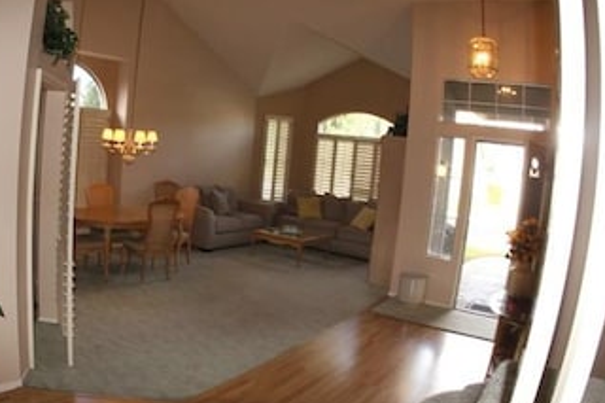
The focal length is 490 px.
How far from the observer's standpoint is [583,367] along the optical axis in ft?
2.35

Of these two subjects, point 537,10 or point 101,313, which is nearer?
point 101,313

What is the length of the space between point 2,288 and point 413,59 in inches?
193

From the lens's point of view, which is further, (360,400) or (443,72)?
(443,72)

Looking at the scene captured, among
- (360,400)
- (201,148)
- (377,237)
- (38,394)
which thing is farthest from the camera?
(201,148)

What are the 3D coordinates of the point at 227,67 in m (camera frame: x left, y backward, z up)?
(1.37, -8.53, 2.37)

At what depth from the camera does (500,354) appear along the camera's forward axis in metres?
3.42

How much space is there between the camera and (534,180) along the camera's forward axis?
6012 millimetres

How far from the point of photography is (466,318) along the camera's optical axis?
5713mm

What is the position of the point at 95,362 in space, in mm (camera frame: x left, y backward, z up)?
(1516, -3406, -1166)

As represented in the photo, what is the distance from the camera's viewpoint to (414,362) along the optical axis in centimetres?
432

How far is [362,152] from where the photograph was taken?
30.7ft

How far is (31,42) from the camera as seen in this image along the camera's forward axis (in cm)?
264

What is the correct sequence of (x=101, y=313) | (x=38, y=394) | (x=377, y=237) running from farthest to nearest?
1. (x=377, y=237)
2. (x=101, y=313)
3. (x=38, y=394)

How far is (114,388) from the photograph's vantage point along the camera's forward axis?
311 cm

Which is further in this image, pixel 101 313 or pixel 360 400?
pixel 101 313

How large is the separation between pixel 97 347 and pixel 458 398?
2.69 metres

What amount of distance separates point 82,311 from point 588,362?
4.44 m

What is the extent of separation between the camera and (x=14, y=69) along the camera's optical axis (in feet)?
8.50

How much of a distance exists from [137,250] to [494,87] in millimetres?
4390

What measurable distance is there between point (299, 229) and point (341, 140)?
250 cm

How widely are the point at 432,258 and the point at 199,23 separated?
4866 mm

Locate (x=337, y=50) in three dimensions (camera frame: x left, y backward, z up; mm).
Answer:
(-501, -8463, 2552)
